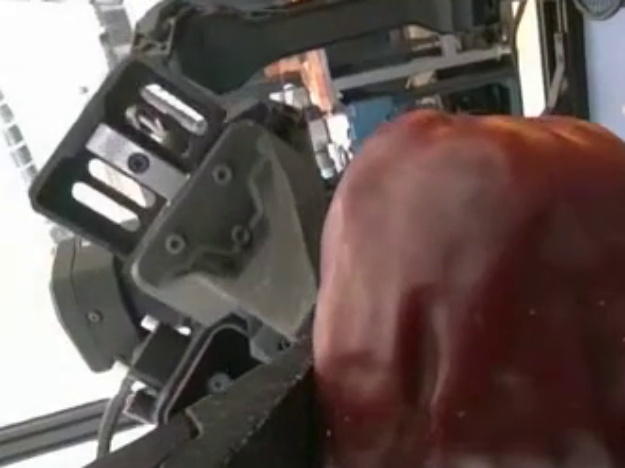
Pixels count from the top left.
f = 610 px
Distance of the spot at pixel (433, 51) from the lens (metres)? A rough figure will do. It's roughly 2.79 metres from the lens.
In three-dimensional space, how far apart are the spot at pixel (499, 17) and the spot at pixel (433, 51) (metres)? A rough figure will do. Around 2.32 metres.
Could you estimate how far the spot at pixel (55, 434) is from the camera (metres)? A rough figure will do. 0.69 metres, roughly.
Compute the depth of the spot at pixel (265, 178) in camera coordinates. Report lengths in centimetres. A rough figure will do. Somewhere near 18 centimetres.
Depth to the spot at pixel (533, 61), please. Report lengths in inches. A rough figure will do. It's about 28 inches away.
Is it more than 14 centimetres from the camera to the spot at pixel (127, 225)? Yes
